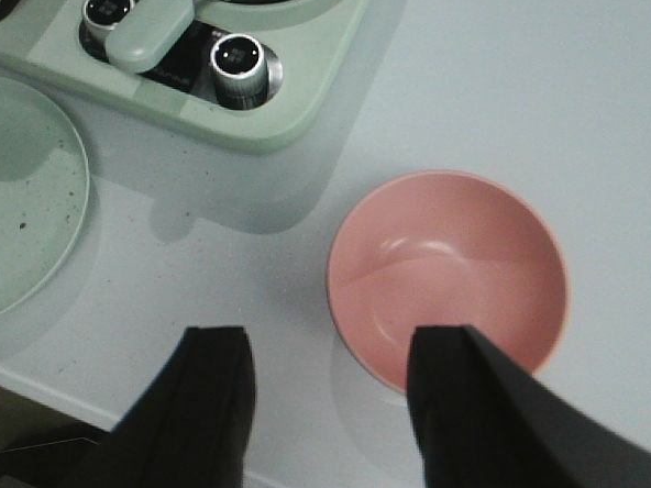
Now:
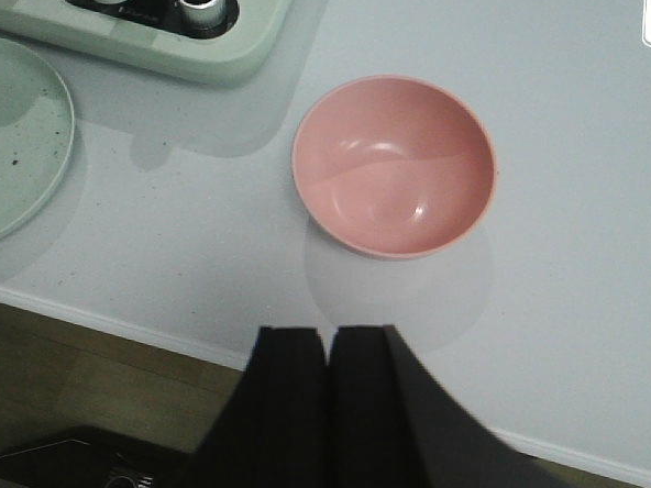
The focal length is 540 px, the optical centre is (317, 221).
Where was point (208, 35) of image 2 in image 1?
[244, 105]
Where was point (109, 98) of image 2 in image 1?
[131, 154]
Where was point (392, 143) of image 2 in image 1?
[444, 242]
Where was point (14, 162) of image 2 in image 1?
[22, 225]
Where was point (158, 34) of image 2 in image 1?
[188, 100]
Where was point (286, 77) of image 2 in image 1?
[329, 142]
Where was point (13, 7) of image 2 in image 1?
[28, 54]
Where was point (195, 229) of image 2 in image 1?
[213, 319]
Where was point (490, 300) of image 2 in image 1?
hidden
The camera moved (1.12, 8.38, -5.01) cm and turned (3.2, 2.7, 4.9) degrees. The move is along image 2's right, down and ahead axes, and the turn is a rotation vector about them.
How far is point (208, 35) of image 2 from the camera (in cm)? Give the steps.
In image 1: (244, 105)
Lens distortion: small
With the camera's turn undone = (244, 105) rotated by (-3.2, -2.7, -4.9) degrees = (210, 143)
Parallax in y = 143 - 35 = 108 px
Pixels from centre = 143 - 221 = -78 px
Depth = (focal length * move down - pixels from centre * move ahead) / parallax = (540 * 8.38 - (-78) * (-5.01)) / 108 = (4525.2 - 390.78) / 108 = 4134.42 / 108 = 38.3 cm
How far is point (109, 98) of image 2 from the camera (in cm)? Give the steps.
In image 1: (131, 154)
Lens distortion: small
With the camera's turn undone = (131, 154) rotated by (-3.2, -2.7, -4.9) degrees = (99, 201)
Parallax in y = 201 - 98 = 103 px
Pixels from centre = 201 - 221 = -20 px
Depth = (focal length * move down - pixels from centre * move ahead) / parallax = (540 * 8.38 - (-20) * (-5.01)) / 103 = (4525.2 - 100.2) / 103 = 4425 / 103 = 43.0 cm
